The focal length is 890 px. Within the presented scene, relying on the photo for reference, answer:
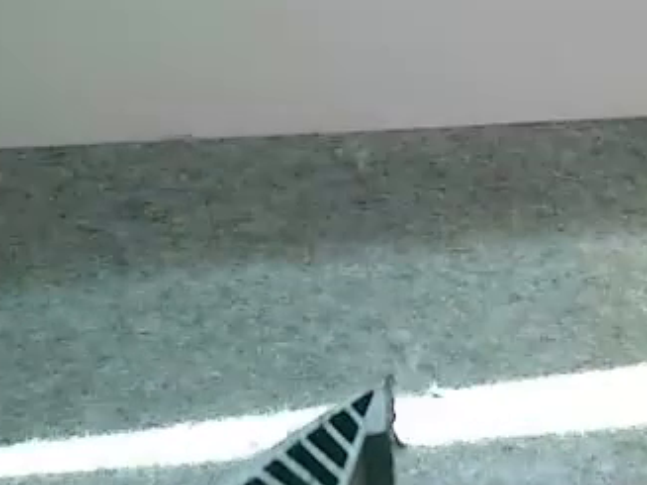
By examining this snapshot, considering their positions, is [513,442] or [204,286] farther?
[204,286]

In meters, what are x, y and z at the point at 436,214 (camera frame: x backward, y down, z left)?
(-0.440, -0.014, -0.056)

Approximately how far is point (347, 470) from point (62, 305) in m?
0.29

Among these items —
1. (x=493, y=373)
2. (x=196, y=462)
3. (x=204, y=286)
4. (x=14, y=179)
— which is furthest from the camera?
(x=14, y=179)

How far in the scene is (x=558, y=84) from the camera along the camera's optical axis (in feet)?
1.67

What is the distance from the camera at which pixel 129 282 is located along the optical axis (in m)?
0.39

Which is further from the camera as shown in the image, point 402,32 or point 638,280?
point 402,32

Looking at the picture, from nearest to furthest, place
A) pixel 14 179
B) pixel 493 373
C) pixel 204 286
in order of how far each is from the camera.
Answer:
pixel 493 373 → pixel 204 286 → pixel 14 179

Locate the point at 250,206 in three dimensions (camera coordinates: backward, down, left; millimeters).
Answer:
(-443, -17, 35)

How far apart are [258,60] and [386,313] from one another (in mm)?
170

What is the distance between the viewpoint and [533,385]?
34.4 centimetres

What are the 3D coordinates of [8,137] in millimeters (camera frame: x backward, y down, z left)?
(-483, -53, 158)

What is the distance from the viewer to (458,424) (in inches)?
12.89

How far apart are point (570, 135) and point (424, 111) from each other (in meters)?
0.09

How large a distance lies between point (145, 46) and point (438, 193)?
0.534 feet

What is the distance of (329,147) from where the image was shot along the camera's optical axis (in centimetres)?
48.9

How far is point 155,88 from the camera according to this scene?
478 mm

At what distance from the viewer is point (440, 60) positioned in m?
0.49

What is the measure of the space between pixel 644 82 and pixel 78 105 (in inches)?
12.50

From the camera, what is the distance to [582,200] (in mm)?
453

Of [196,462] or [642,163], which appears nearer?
[196,462]

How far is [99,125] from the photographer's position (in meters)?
0.49

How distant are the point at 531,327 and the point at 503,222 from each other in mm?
79
